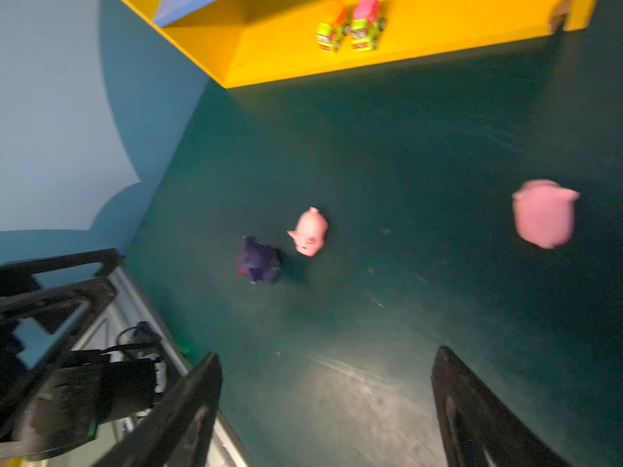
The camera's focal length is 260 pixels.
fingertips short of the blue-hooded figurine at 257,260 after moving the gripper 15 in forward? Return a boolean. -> False
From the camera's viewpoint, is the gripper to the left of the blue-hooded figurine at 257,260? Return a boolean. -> False
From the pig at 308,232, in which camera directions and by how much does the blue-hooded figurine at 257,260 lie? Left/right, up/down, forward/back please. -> Left by 2.2 in, then down by 1.1 in, then back by 0.3 in.
